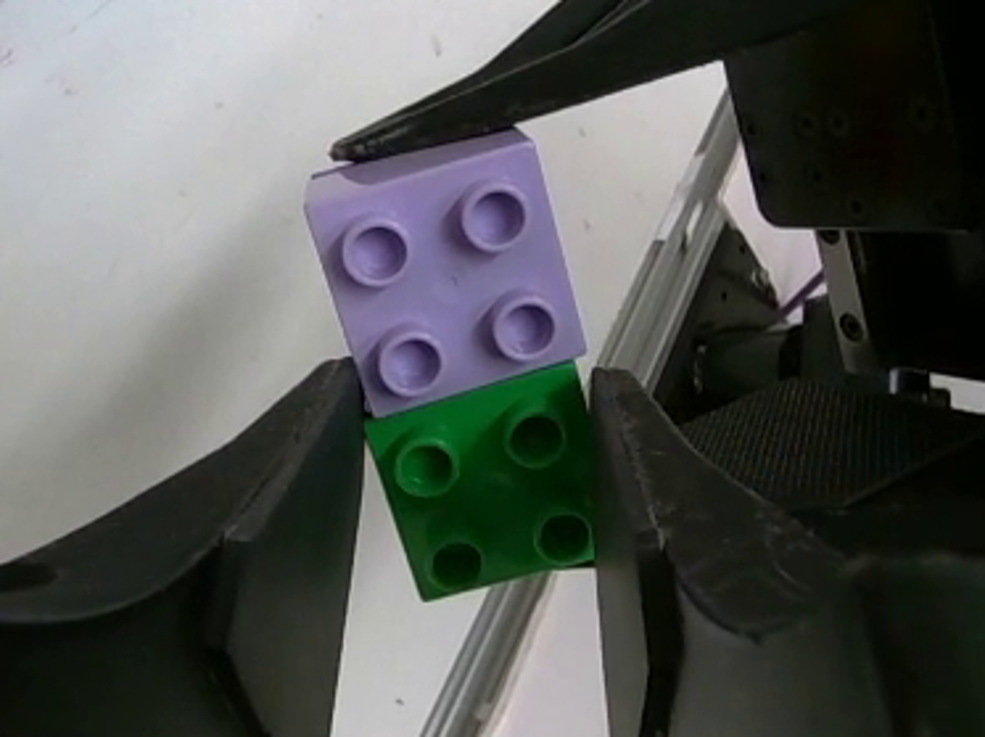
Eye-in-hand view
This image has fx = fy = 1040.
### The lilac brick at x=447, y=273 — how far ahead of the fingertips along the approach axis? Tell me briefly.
7 mm ahead.

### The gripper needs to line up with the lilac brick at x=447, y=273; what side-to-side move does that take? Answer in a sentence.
I'd say 4 mm to the left.

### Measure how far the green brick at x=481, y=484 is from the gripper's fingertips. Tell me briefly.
My estimate: 13 mm.

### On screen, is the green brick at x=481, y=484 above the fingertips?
No.

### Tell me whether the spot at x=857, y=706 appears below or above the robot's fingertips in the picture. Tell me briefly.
In the picture, the spot at x=857, y=706 is below the robot's fingertips.

